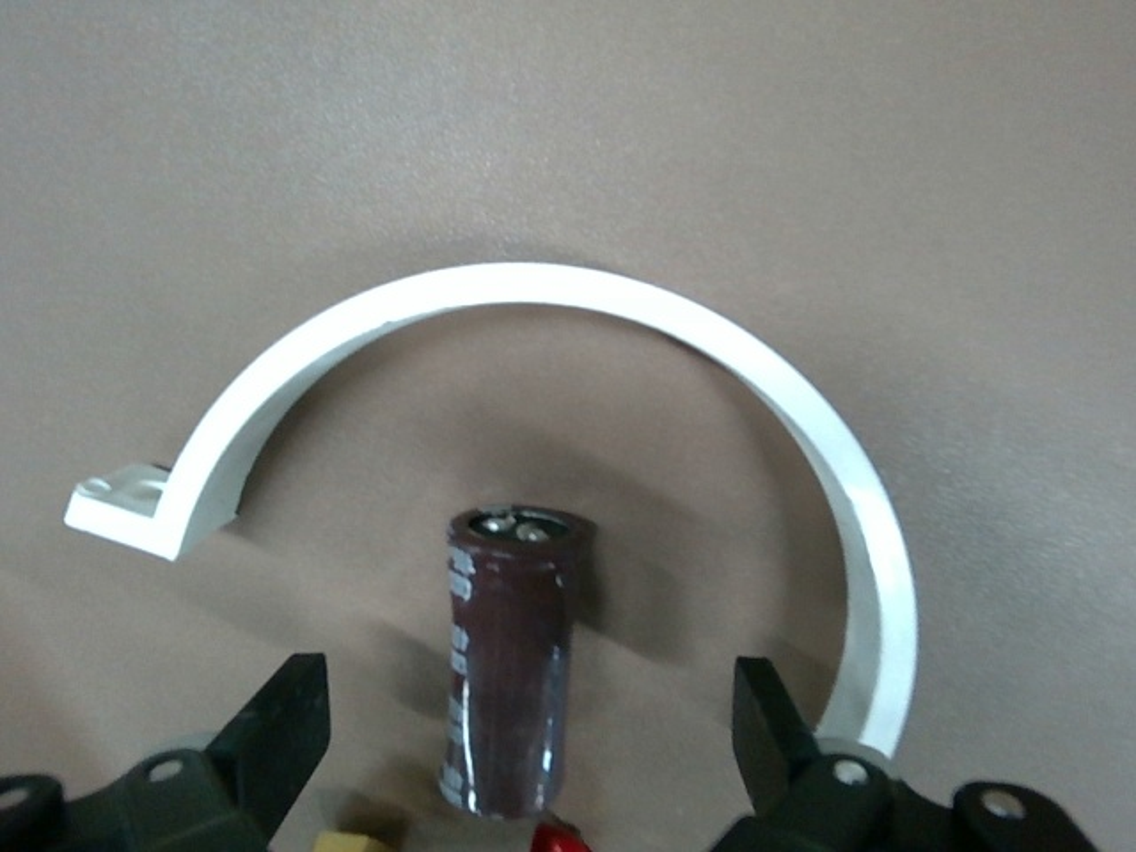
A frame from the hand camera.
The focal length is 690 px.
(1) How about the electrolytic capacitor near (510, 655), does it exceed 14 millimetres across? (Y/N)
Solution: Y
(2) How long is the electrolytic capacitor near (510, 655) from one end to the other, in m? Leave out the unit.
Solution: 0.067
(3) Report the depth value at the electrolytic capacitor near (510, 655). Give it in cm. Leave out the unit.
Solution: 14.1
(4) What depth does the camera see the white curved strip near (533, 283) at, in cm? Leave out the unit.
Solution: 13.0
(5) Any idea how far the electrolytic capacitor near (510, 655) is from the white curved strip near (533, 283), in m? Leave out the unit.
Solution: 0.075
